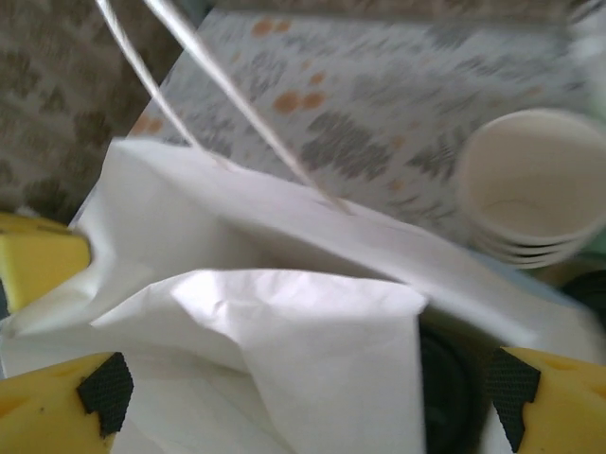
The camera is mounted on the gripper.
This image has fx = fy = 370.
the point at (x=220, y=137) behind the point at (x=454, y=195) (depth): 161 millimetres
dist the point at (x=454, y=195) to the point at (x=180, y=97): 474 millimetres
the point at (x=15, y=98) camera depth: 549 millimetres
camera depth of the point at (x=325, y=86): 512 millimetres
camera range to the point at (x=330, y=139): 474 millimetres
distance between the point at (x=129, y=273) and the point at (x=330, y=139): 335 millimetres
